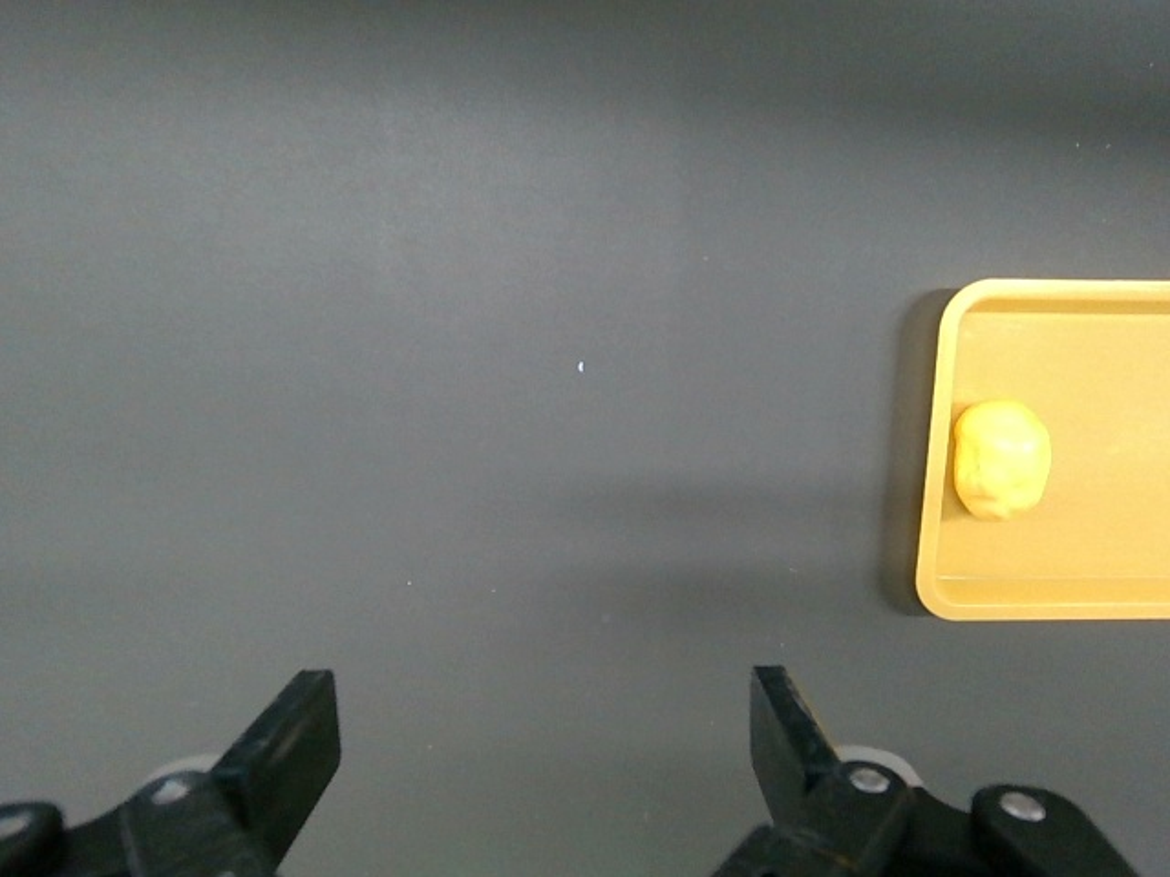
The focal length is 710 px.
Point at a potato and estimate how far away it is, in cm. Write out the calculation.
Pixel: (1000, 459)
Endpoints: (1002, 401), (1002, 519)
Apparent size = 519 - 401 = 118 px
Actual size ≈ 8.8 cm
Distance from the camera = focal length * actual size / apparent size = 710 * 8.8 / 118 = 52.9 cm
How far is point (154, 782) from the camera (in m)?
0.106
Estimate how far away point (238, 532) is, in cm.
55.6
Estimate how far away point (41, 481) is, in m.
0.543
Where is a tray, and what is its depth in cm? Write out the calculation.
Pixel: (1097, 596)
Endpoints: (1041, 280), (1041, 620)
Apparent size = 620 - 280 = 340 px
Actual size ≈ 26.8 cm
Distance from the camera = focal length * actual size / apparent size = 710 * 26.8 / 340 = 56.0 cm
